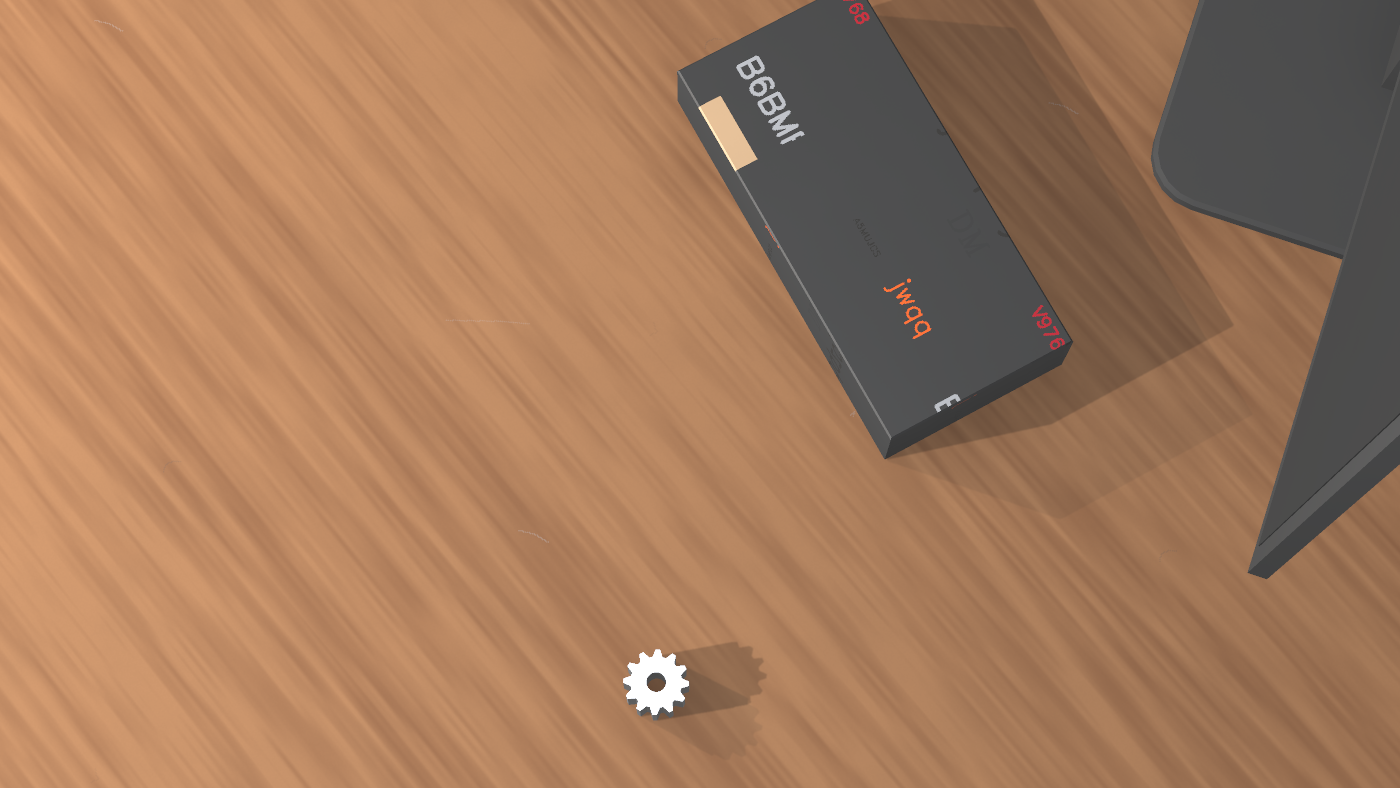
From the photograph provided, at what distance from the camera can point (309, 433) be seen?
3.975ft

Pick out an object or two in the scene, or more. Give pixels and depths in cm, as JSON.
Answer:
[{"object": "box", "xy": [872, 220], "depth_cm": 119.4}]

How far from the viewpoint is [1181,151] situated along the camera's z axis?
1.234m

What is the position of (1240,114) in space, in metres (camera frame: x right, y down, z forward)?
(0.247, -0.128, 1.238)

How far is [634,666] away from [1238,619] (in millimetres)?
267

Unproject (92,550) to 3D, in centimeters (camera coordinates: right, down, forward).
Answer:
(-26.9, 6.9, 119.9)

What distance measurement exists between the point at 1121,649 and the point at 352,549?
1.122 ft

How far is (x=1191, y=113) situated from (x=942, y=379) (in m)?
0.182

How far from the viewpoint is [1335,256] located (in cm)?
122.9

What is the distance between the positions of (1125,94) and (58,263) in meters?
0.495

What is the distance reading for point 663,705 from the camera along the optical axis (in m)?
1.163

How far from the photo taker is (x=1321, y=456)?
0.978 metres

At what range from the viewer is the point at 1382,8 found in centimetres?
125.1

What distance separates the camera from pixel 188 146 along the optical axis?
1.245 meters

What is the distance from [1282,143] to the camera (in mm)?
1235
